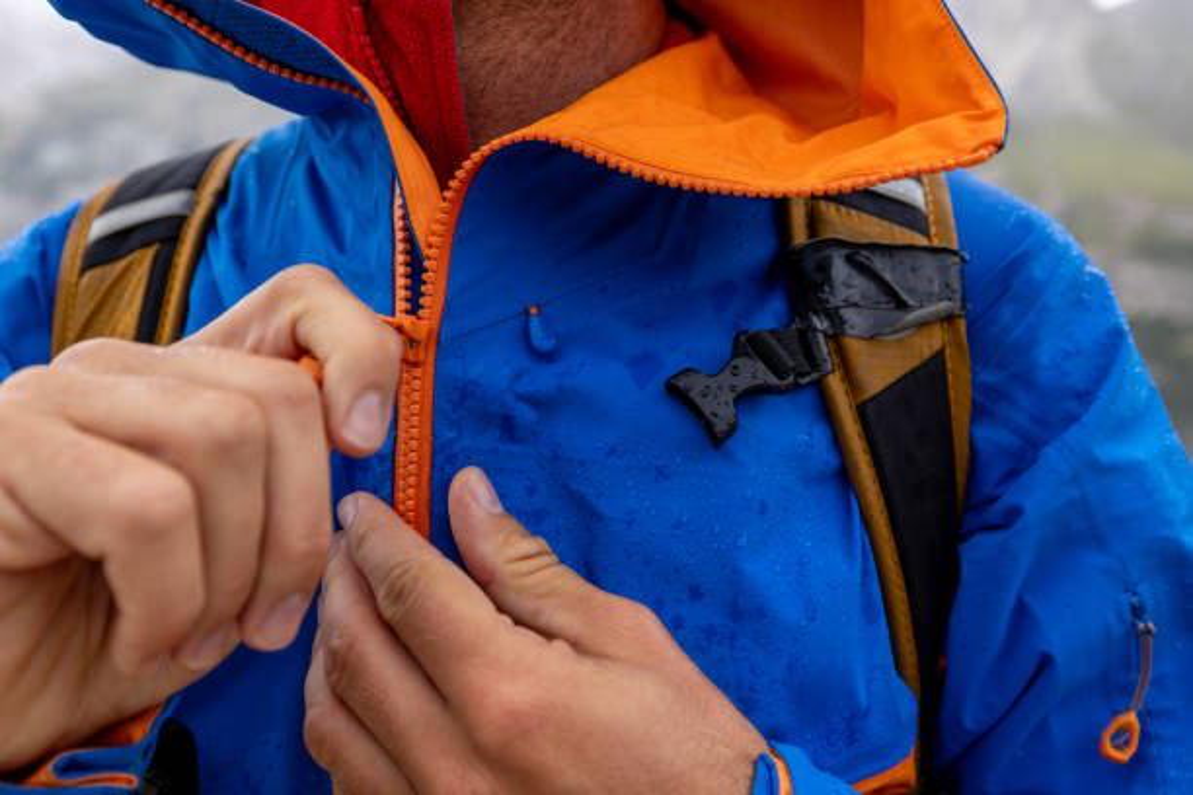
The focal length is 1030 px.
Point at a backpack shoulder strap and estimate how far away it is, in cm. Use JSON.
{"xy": [905, 425], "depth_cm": 36.3}
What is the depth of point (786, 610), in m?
0.34
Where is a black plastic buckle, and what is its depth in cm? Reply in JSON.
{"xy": [753, 375], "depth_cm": 34.9}
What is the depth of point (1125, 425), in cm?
37.4
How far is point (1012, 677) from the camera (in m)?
0.37
